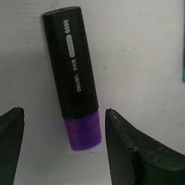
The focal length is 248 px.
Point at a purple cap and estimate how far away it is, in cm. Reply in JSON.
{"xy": [83, 132], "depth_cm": 18.2}
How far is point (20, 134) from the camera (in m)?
0.143
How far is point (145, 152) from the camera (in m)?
0.082
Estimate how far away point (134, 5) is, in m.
0.165
